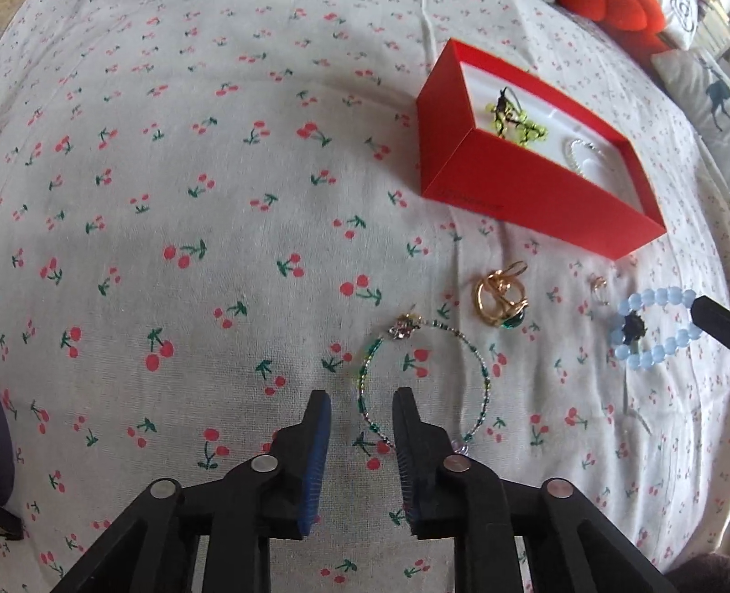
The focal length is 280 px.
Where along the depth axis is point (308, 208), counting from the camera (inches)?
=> Depth: 5.9 inches.
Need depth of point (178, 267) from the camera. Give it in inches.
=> It's 5.0 inches away.
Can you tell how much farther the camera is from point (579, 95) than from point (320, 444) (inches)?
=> I'd say 7.5 inches.
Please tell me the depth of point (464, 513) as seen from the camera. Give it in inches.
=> Looks like 2.4 inches.
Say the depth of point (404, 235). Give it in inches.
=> Around 6.3 inches.
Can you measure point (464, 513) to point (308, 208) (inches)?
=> 5.3 inches
